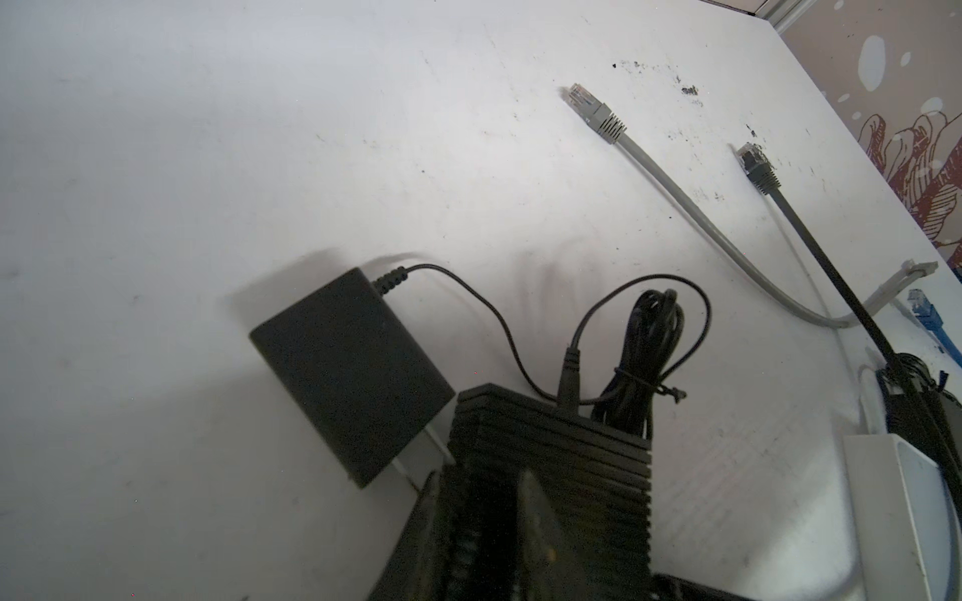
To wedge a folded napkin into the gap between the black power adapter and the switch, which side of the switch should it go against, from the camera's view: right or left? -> Left.
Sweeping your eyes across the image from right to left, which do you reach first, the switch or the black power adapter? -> The switch.
